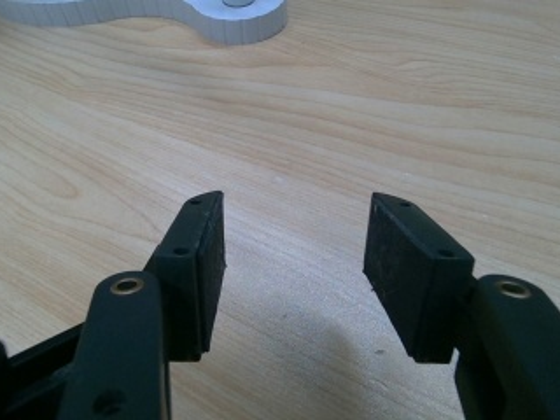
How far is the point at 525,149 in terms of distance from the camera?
0.17 metres

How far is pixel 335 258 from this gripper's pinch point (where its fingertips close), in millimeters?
34

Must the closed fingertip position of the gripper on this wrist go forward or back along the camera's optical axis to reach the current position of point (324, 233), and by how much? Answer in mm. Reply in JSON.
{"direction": "forward", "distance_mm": 34}

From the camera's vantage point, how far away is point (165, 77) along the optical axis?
0.21 metres

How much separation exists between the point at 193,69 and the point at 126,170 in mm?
79

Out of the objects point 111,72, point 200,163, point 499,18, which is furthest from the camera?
point 499,18

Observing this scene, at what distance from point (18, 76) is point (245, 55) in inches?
5.15

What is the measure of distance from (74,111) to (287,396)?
0.561 ft

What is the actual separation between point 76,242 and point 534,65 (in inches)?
9.66

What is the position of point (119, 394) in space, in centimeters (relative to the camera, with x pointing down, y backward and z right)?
(2.3, -4.6, -2.0)

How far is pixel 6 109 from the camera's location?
0.19m

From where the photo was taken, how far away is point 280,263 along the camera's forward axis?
0.456ft

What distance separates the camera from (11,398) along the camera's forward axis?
0.181 feet

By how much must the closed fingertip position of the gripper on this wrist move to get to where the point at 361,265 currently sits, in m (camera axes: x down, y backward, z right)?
(0.013, -0.026, 0.025)

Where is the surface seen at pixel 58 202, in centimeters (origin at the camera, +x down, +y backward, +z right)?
(-0.3, -15.6, -9.3)

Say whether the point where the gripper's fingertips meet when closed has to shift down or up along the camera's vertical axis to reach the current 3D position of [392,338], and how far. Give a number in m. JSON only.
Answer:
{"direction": "down", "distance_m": 0.035}

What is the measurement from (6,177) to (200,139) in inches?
3.47

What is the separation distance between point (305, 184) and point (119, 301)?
4.27 inches

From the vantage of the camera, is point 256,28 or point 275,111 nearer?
point 275,111

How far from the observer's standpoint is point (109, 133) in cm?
18.1

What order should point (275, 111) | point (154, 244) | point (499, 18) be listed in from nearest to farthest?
point (154, 244) → point (275, 111) → point (499, 18)

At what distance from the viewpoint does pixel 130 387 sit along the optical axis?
0.05 m

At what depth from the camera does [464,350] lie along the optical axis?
73 mm

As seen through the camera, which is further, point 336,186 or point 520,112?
point 520,112

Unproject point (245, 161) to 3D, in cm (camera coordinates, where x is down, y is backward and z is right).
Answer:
(-2.1, -16.9, -1.5)

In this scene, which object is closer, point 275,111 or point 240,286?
point 240,286

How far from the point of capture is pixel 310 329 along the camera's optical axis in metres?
0.12
